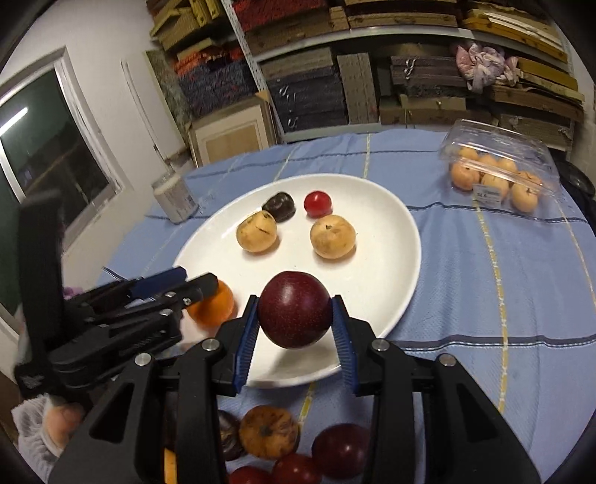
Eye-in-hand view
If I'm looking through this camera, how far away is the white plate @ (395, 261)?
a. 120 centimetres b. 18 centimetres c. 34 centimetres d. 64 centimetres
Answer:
b
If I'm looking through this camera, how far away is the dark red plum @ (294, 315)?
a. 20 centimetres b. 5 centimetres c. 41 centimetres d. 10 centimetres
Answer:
d
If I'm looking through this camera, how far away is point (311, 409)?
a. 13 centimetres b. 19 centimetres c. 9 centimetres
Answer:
a
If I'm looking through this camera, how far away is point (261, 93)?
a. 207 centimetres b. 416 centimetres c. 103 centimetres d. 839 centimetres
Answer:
c
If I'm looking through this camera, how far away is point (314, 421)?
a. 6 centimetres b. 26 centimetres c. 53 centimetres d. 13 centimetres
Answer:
d
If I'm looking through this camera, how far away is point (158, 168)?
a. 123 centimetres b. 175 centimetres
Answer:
a
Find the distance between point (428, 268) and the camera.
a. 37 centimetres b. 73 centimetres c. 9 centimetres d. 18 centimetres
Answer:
d
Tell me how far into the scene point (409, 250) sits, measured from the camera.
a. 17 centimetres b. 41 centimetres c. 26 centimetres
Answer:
a
